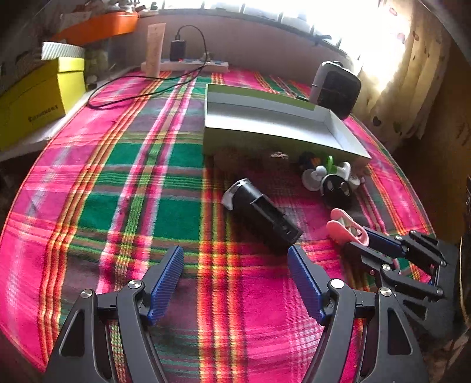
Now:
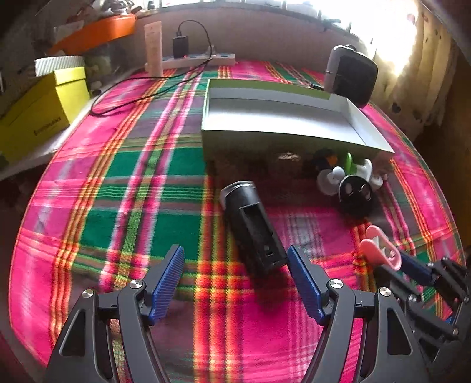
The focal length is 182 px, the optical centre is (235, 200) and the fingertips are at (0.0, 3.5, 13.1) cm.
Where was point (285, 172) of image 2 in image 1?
[274, 168]
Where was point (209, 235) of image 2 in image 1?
[209, 219]
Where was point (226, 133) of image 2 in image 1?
[226, 131]
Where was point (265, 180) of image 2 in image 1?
[257, 174]
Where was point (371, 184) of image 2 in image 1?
[349, 183]
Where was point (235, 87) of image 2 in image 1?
[229, 93]
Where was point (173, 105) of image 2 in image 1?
[171, 105]
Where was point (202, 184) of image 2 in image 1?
[201, 175]
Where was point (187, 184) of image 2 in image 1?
[187, 175]
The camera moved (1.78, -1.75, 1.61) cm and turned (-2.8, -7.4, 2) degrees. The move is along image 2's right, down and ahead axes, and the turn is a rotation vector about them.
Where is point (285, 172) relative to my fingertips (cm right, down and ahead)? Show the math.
Match in image 1: (274, 168)
Lens distortion: small
With the camera's turn undone = (274, 168) rotated by (2.8, 7.4, -2) degrees = (299, 156)
Parallax in y = 156 - 172 = -16 px
Pixels from centre = 156 - 200 = -44 px
Depth = (focal length * move down - pixels from centre * move ahead) / parallax = (182 * (-1.75) - (-44) * 1.61) / (-16) = (-318.5 - (-70.84)) / (-16) = -247.66 / (-16) = 15.5 cm
Right of the camera: about 4.4 cm
Down from the camera: about -2.4 cm
Offset = (right, down, depth) - fingertips = (4.4, -2.4, 15.5) - (0.0, 3.5, 13.1) = (4.4, -5.9, 2.4) cm
If I closed now, would that point be between the fingertips? no
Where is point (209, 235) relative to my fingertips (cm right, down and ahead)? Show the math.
Match in image 1: (209, 219)
Lens distortion: small
With the camera's turn undone = (209, 219) rotated by (2.8, 7.4, -2) degrees = (233, 210)
Parallax in y = 210 - 235 = -25 px
Pixels from centre = 210 - 200 = 10 px
Depth = (focal length * move down - pixels from centre * move ahead) / parallax = (182 * (-1.75) - 10 * 1.61) / (-25) = (-318.5 - 16.1) / (-25) = -334.6 / (-25) = 13.4 cm
Right of the camera = (x - centre x) * depth / focal length = (209 - 235) * 13.4 / 182 = -1.9 cm
Down from the camera = (y - centre y) * depth / focal length = (235 - 200) * 13.4 / 182 = 2.6 cm
Offset = (right, down, depth) - fingertips = (-1.9, 2.6, 13.4) - (0.0, 3.5, 13.1) = (-1.9, -0.9, 0.3) cm
If I closed now, would that point be between the fingertips? maybe
